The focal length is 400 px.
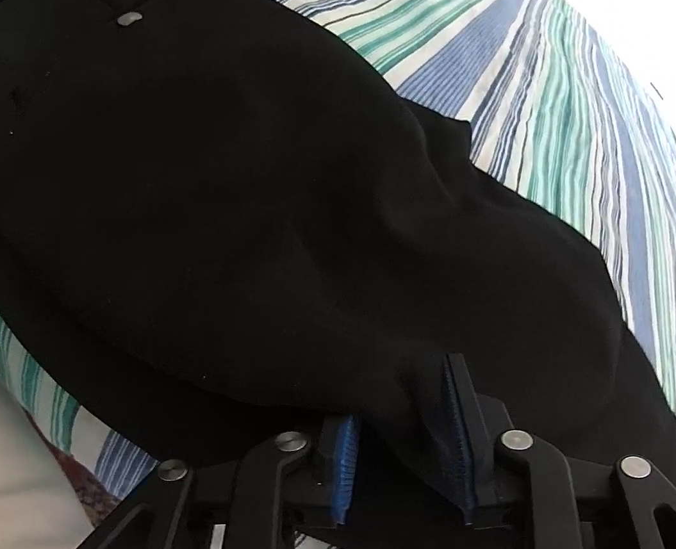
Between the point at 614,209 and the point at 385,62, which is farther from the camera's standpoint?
the point at 614,209

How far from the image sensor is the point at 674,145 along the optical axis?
0.946m

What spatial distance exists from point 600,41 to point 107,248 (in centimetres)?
158.5

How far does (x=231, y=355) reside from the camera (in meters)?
0.109

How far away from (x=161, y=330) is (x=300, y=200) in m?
0.071

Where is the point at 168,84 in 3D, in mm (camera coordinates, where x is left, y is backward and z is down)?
(69, -133, -73)

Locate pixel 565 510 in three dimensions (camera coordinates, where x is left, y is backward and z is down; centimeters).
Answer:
(-3.6, -5.0, 4.1)

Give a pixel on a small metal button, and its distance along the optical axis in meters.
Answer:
[129,18], 0.138 meters

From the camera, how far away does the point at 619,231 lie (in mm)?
370

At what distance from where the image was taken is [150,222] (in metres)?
0.118

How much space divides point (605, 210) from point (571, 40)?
676 millimetres

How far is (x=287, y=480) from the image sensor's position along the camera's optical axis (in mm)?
71

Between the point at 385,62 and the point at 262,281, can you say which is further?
the point at 385,62

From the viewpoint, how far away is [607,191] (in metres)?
0.393

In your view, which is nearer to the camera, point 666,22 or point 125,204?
point 125,204

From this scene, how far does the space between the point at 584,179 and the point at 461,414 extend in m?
0.402

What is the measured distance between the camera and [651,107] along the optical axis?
1000mm

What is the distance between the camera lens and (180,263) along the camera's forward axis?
0.117 metres

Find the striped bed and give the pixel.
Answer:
(564, 95)
